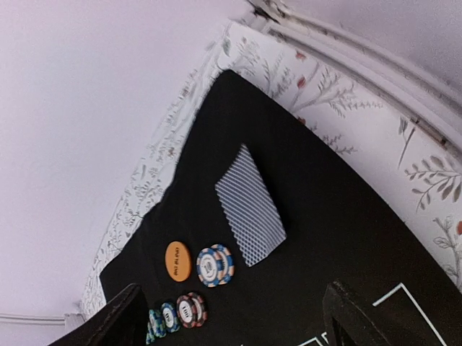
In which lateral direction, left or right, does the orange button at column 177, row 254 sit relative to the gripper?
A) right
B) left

B) left

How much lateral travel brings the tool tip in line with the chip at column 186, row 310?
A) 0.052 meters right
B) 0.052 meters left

B) 0.052 meters left

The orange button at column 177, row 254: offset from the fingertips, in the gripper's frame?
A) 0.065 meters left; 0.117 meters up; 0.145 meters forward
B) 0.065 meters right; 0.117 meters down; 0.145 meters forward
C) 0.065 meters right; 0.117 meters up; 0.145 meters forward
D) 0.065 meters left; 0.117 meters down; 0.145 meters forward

D) 0.065 meters left; 0.117 meters down; 0.145 meters forward

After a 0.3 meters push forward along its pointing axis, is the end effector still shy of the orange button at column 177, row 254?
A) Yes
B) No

B) No

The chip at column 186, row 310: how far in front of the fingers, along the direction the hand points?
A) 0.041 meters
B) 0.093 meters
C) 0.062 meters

B) 0.093 meters

